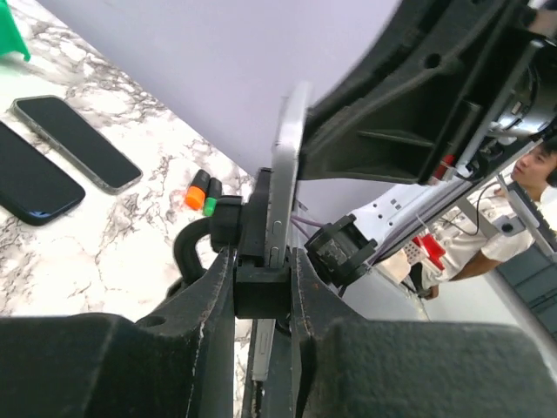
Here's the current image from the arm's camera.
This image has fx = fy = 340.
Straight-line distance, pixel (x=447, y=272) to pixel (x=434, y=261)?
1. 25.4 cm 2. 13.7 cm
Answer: 2
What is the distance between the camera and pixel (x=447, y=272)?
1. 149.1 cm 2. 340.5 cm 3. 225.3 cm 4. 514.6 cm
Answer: 1
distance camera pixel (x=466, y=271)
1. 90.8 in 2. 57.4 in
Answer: 2
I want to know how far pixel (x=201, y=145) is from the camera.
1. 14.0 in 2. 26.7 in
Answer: 2
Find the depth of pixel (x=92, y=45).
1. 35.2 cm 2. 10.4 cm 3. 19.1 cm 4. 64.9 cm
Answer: 4
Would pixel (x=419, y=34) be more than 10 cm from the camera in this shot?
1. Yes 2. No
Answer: 1
